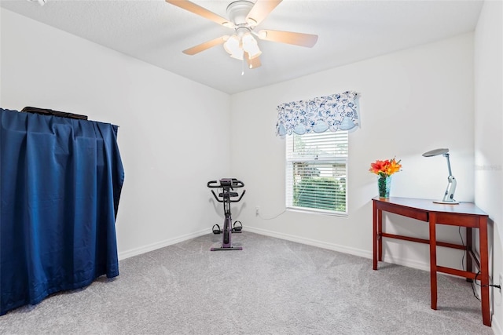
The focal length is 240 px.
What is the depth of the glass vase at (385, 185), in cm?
251.2
